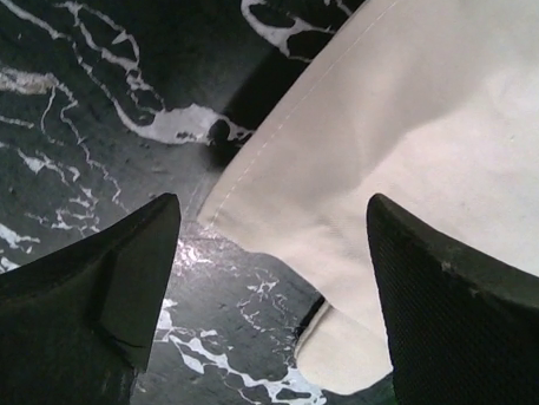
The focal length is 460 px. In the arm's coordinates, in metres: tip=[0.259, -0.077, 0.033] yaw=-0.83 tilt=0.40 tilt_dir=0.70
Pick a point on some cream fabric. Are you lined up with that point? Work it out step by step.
Cream fabric: at (475, 96)
Where the gripper would land: (273, 200)
Error right in the picture ≈ 0.061 m
Error up in the picture ≈ 0.035 m
Picture right, in the arm's axes = (cos(yaw), sin(yaw)) = (cos(-0.83), sin(-0.83)) = (0.675, -0.738)
Picture up, in the arm's axes = (-sin(yaw), cos(yaw)) = (0.738, 0.675)
Move = error right × picture right + error up × picture up = 0.061 × (0.675, -0.738) + 0.035 × (0.738, 0.675) = (0.067, -0.021) m
Target = tip + move = (0.259, -0.077) + (0.067, -0.021) = (0.326, -0.098) m
Distance to move = √(0.067² + (-0.021)²) = 0.070 m
Lined up (within 0.02 m)? 0.070 ≥ 0.02, so no
